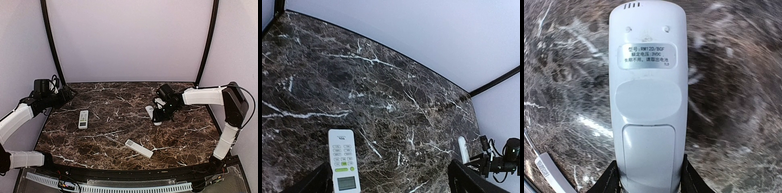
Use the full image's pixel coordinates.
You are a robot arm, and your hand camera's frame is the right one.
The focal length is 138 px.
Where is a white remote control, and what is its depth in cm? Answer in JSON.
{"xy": [647, 80], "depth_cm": 6.4}
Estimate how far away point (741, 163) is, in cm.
11.5
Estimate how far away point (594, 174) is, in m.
0.157
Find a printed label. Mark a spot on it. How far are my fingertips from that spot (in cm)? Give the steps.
Where the fingertips would meet: pixel (649, 166), depth ≈ 9.4 cm
Printed label: pixel (647, 56), depth ≈ 6.2 cm
Ahead = object depth − fingertip depth = 6.2 − 9.4 = -3.2 cm
Right of the fingertips ≈ -0.1 cm
Down from the fingertips ≈ -7.1 cm
Total distance = √(ahead² + right² + down²) = √((-3.2)² + (-0.1)² + (-7.1)²) = 7.8 cm
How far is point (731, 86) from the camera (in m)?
0.112
